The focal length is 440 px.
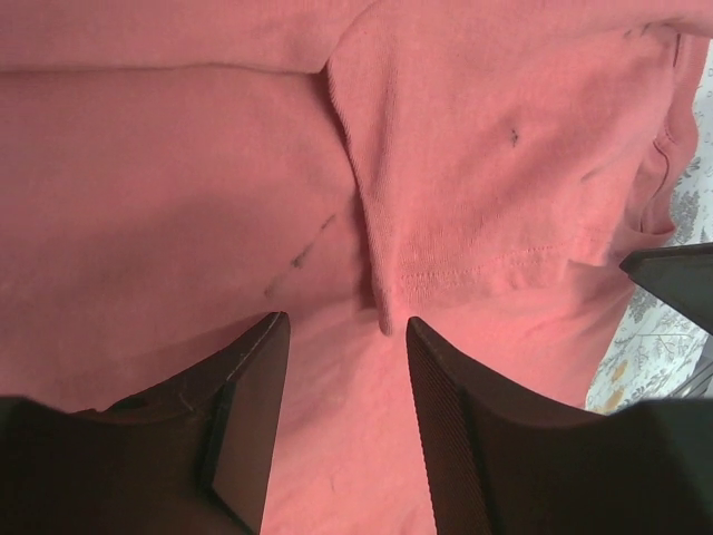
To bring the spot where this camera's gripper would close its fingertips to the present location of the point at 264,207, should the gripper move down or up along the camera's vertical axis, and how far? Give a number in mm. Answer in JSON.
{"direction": "up", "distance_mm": 37}

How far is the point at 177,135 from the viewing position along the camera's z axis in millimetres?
110

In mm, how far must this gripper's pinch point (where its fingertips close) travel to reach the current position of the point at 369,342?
34

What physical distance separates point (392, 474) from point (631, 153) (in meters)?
0.207

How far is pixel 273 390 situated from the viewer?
12.2 centimetres

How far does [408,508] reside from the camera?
10.04 inches

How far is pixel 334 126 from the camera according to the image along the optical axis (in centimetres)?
13.3

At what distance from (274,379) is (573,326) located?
8.75 inches

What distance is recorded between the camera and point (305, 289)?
0.497ft

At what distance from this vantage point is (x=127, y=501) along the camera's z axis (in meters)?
0.051

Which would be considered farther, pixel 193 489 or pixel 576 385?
pixel 576 385

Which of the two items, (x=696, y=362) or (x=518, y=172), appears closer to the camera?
(x=518, y=172)

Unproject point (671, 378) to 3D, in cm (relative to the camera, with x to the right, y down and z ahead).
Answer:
(34.3, 11.3, 45.8)

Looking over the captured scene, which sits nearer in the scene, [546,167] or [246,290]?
[246,290]

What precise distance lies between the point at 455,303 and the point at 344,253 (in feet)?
0.213

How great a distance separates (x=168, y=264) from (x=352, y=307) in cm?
7.0

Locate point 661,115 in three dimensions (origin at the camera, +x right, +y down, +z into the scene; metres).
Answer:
(0.164, -0.082, 0.226)

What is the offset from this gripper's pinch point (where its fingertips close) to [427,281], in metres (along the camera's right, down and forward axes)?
(0.033, -0.014, 0.025)

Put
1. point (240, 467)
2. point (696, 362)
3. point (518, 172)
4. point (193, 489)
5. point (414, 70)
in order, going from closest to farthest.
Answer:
point (193, 489) → point (240, 467) → point (414, 70) → point (518, 172) → point (696, 362)

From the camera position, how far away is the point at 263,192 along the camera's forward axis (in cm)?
12.9

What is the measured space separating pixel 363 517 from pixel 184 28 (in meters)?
0.233

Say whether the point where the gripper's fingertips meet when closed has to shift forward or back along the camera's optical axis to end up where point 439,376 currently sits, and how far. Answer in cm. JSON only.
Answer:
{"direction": "back", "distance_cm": 5.8}

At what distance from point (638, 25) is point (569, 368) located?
0.207 meters

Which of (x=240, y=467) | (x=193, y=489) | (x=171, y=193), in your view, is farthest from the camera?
(x=171, y=193)

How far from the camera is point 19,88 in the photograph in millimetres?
89

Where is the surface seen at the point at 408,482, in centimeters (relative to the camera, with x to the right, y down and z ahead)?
(3.4, 11.8, 24.4)

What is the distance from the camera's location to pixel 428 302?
7.16 inches
